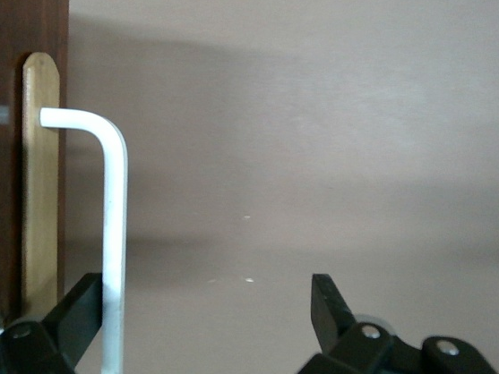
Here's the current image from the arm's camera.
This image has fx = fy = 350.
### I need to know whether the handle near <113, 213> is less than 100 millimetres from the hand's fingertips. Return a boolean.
true

